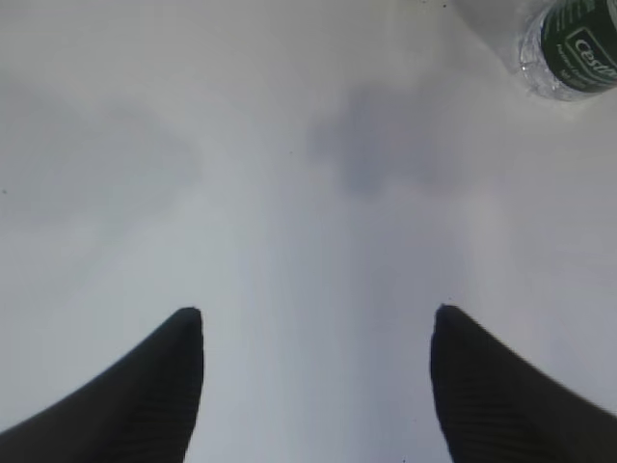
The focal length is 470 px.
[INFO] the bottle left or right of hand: Right.
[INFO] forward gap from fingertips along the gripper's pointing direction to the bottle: 16.1 centimetres.
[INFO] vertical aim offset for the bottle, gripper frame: 6.7 centimetres up.
